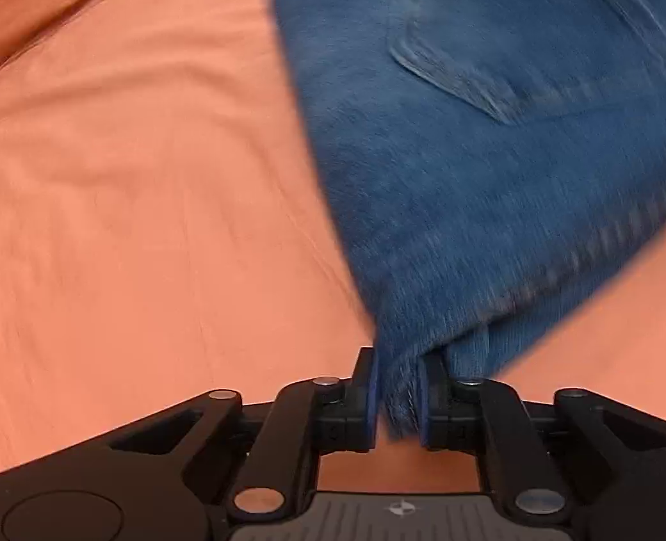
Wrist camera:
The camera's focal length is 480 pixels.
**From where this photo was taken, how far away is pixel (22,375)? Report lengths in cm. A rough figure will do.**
25 cm

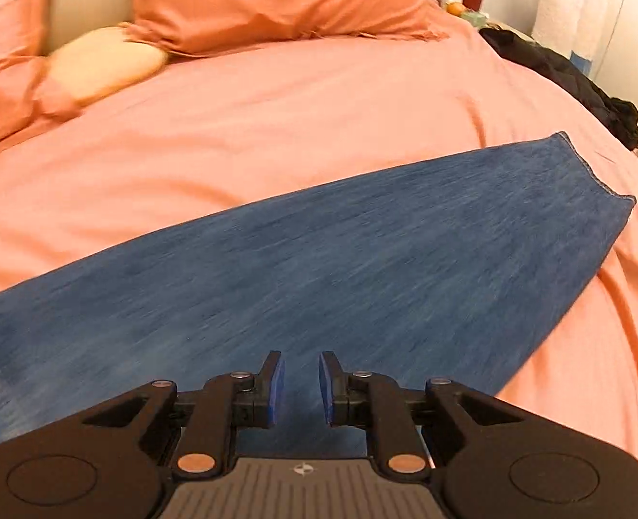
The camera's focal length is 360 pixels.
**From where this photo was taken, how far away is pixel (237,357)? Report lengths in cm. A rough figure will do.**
22 cm

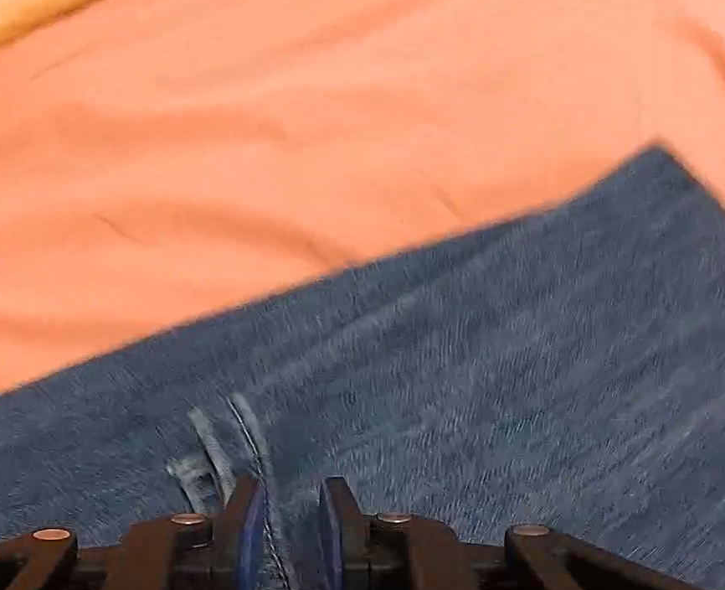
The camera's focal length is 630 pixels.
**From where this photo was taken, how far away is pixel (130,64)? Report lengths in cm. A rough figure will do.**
37 cm

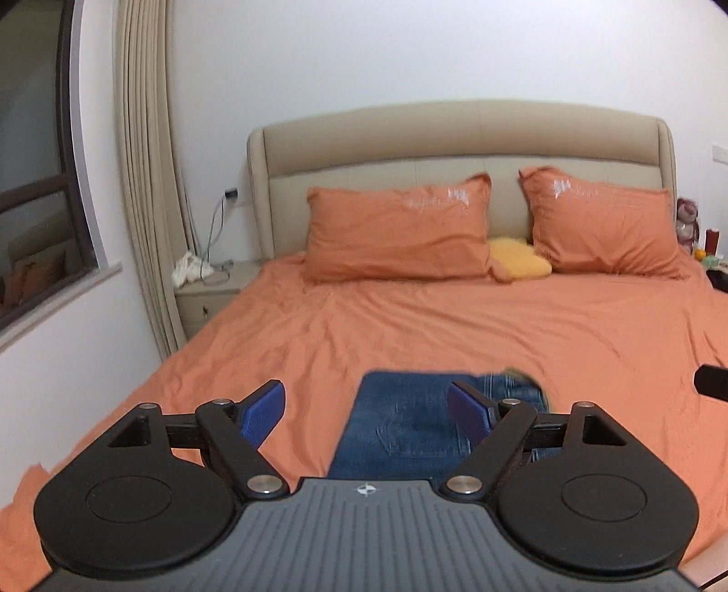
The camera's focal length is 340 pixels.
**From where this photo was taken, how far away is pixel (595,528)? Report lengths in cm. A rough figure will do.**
4 cm

